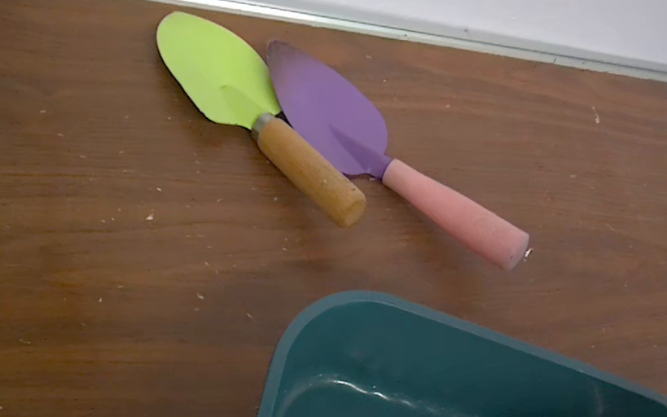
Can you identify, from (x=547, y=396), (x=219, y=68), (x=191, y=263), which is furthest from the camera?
(x=219, y=68)

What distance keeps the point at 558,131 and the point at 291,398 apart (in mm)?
357

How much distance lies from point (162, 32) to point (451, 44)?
0.832 ft

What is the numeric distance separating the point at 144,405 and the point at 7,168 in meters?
0.146

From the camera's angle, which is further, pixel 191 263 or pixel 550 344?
pixel 550 344

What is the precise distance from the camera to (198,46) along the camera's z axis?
397 mm

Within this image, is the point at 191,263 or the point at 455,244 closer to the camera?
the point at 191,263

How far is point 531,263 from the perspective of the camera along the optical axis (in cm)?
40.3

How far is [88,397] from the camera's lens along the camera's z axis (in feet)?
0.808

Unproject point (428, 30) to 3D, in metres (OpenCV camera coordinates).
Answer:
(0.083, -0.137, 0.521)

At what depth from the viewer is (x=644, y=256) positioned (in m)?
0.457

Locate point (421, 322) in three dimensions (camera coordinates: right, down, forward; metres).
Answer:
(0.043, 0.053, 0.263)

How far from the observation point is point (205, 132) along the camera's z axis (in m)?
0.366

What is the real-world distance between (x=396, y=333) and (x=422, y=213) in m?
0.133

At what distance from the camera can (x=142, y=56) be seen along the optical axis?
38.6cm

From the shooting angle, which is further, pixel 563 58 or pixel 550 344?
pixel 563 58

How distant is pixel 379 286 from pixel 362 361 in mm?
64

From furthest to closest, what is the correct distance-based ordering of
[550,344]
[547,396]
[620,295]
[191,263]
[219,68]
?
[620,295] → [219,68] → [550,344] → [191,263] → [547,396]

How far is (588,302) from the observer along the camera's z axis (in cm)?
40.2

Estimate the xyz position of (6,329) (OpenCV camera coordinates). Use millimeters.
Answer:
(-156, 54, 253)

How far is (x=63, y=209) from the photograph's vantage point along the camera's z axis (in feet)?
0.987

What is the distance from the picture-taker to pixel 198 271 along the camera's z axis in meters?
0.305

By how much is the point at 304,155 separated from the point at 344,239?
54mm
